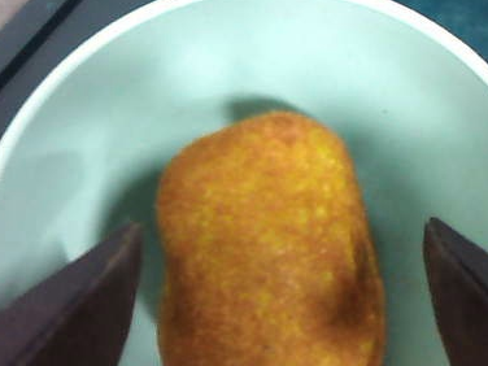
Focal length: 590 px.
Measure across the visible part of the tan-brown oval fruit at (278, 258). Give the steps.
Actual span ≈ 5.1 cm
Opposite edges: (165, 260), (377, 258)
Span in pixels = √((377 − 165)² + (260 − 258)²) = 212 px
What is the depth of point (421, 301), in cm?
16.6
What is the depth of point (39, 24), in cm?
18.8
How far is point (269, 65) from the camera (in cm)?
16.1
